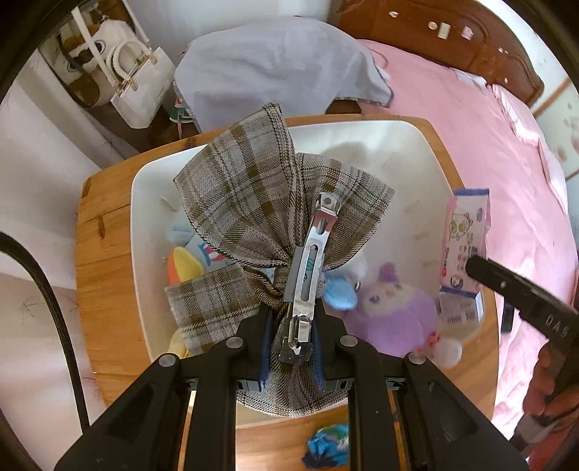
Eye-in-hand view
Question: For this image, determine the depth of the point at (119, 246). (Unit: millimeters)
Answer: around 236 millimeters

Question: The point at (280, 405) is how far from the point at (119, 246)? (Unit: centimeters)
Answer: around 28.3 centimeters

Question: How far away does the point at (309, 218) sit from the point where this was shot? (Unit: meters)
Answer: around 0.112 meters

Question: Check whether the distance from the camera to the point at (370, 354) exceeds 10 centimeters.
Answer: no

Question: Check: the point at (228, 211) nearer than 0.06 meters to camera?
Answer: no

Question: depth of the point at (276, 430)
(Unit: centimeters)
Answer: around 19.6 centimeters

